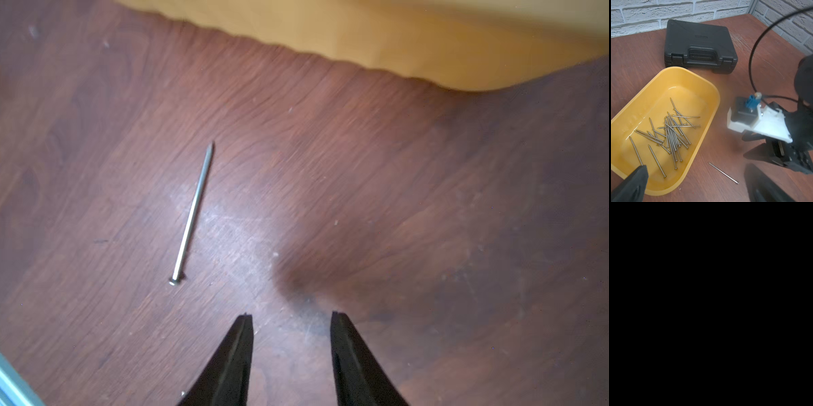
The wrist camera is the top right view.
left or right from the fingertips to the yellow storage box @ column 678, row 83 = left
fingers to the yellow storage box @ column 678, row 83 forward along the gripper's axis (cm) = 26.6
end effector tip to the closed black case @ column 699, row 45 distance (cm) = 34.3
